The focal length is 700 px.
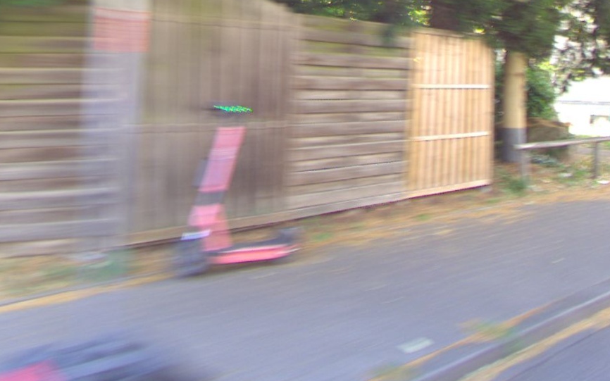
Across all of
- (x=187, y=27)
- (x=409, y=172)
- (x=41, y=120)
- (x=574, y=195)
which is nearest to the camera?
(x=41, y=120)

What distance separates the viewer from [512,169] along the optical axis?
10.6 metres

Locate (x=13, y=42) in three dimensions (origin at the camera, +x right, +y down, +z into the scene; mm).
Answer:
(-2009, -969, 4546)

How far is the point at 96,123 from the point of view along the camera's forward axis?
4.88 metres

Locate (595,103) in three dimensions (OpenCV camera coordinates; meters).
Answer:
(12.87, -3.88, 32.92)

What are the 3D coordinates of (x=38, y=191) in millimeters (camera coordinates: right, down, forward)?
(-1861, 18, 4743)

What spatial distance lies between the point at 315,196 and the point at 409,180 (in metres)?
1.51

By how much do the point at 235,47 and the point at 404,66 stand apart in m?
2.36

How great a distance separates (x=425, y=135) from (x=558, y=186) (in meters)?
3.01

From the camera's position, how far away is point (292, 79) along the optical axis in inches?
242

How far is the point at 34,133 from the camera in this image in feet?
15.4

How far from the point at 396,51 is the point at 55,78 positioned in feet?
12.4

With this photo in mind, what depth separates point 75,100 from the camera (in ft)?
15.7

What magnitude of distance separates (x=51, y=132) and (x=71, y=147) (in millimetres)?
174

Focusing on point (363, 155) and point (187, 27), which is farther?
point (363, 155)

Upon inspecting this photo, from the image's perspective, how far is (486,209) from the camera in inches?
321

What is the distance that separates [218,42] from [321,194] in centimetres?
183

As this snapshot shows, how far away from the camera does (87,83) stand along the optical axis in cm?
481

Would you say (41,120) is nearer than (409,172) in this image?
Yes

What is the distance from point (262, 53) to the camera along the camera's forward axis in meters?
5.86

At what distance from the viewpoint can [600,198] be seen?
9.33 m

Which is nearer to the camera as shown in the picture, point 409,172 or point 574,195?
point 409,172

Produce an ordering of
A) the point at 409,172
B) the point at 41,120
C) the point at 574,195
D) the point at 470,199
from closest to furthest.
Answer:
the point at 41,120 < the point at 409,172 < the point at 470,199 < the point at 574,195
